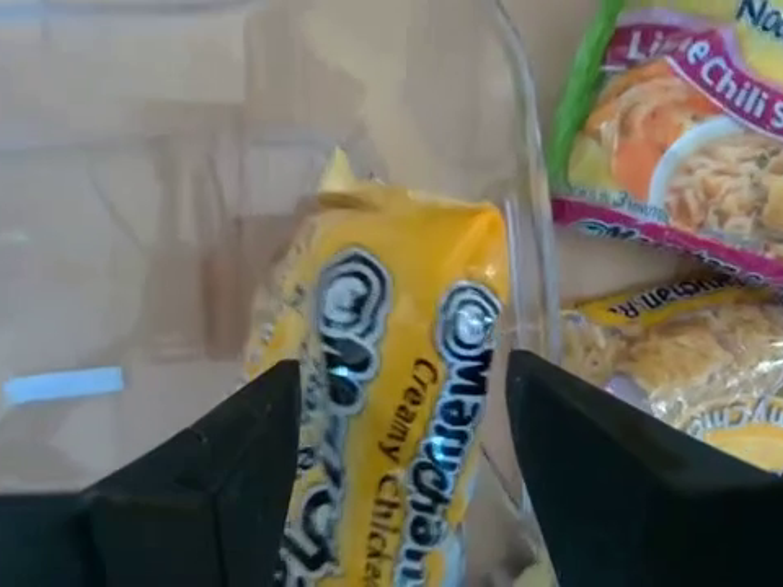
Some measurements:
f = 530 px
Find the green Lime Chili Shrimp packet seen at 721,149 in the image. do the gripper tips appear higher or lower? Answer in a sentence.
In the image, the gripper tips appear lower than the green Lime Chili Shrimp packet seen at 721,149.
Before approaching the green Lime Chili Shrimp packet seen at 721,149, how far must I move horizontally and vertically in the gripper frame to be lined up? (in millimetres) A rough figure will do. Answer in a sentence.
The alignment correction needed for the green Lime Chili Shrimp packet seen at 721,149 in the end effector's frame is 101 mm right and 40 mm up.
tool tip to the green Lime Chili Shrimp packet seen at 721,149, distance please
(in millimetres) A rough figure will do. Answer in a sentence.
Measured from the fingertips, the green Lime Chili Shrimp packet seen at 721,149 is 129 mm away.
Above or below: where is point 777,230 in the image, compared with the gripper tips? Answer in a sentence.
Point 777,230 appears above the gripper tips in the image.
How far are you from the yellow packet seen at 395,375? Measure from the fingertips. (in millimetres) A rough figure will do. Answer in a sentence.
Measured at the fingertips, my distance to the yellow packet seen at 395,375 is 14 mm.
